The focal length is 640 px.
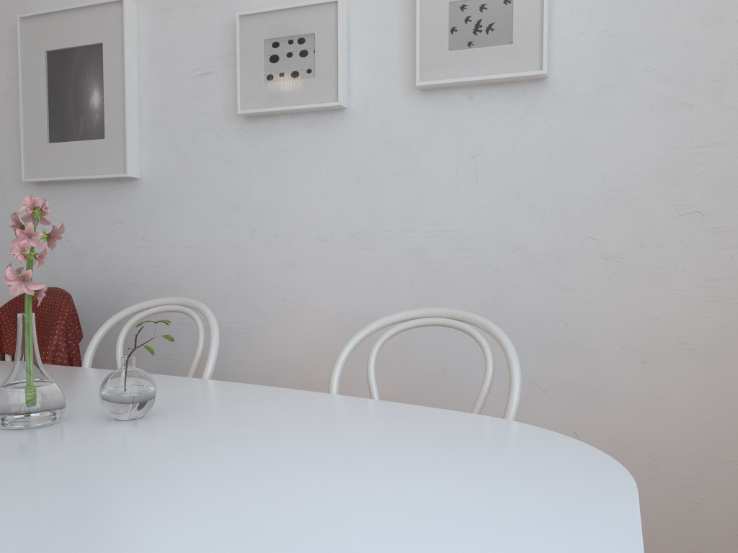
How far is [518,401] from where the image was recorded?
3.61 feet

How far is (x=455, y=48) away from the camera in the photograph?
1.53 m

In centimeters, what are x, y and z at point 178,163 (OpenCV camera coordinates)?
(-56, -37, 189)

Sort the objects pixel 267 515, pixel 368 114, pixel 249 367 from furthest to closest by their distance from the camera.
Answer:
pixel 249 367 → pixel 368 114 → pixel 267 515

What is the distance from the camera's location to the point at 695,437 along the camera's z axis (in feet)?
4.70

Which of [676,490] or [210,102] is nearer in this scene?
[676,490]

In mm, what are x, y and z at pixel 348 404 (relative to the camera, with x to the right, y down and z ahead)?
(-35, 200, 1093)

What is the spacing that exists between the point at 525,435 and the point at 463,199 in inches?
31.8

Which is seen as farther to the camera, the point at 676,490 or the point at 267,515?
the point at 676,490

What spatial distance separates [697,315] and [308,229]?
98 cm

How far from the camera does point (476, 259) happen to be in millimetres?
1587

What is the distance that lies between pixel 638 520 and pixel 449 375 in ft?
3.30

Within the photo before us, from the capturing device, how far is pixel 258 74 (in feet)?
5.67

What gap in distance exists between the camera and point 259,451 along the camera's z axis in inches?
33.0

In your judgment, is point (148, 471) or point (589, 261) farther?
point (589, 261)

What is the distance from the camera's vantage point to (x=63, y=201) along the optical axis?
81.0 inches

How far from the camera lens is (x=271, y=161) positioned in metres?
1.78

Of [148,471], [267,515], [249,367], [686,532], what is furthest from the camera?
[249,367]

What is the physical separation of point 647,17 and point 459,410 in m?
1.01

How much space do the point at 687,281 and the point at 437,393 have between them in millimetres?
643

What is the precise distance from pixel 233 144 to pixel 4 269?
98 centimetres

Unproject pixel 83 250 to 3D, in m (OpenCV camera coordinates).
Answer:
(-0.91, -0.12, 2.04)

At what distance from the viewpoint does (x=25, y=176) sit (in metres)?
2.05
